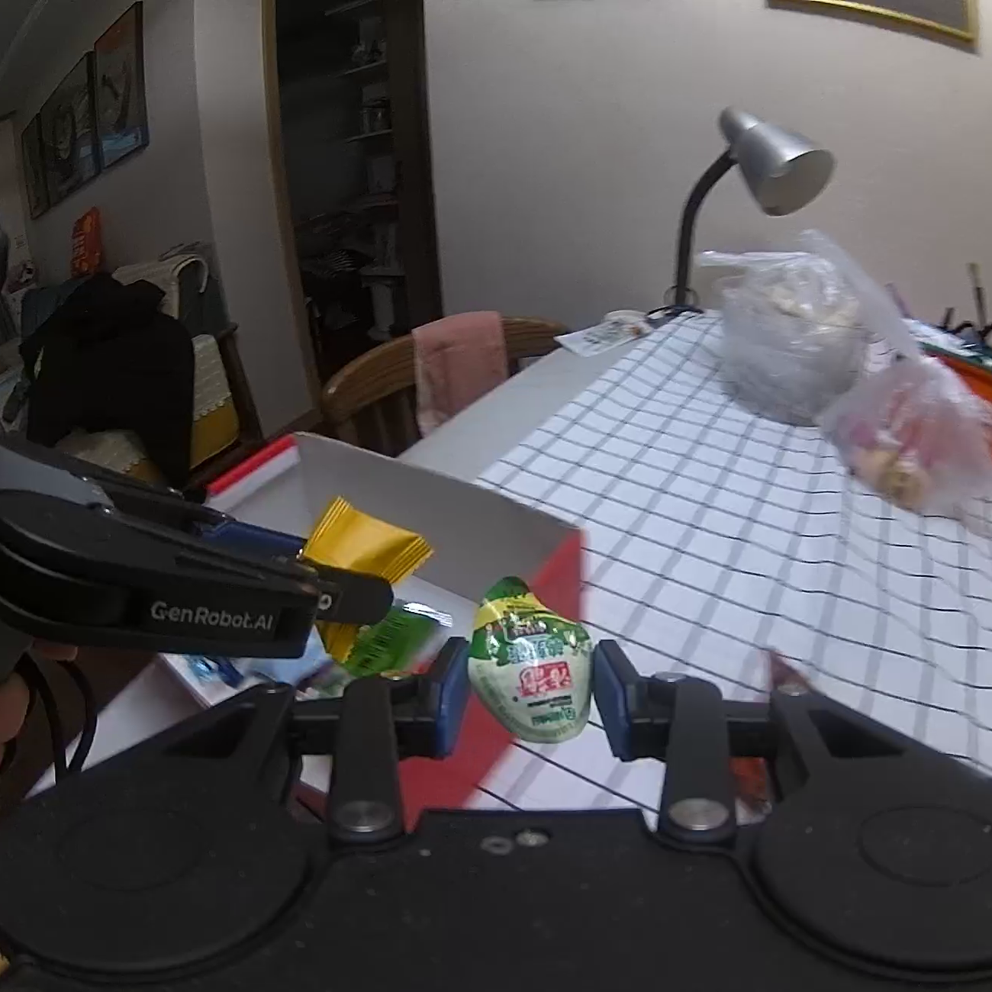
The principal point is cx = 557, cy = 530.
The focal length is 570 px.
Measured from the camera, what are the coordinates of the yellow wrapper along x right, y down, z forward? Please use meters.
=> -0.070, 0.007, 0.206
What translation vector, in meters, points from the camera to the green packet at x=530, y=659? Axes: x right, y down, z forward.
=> -0.001, 0.034, 0.136
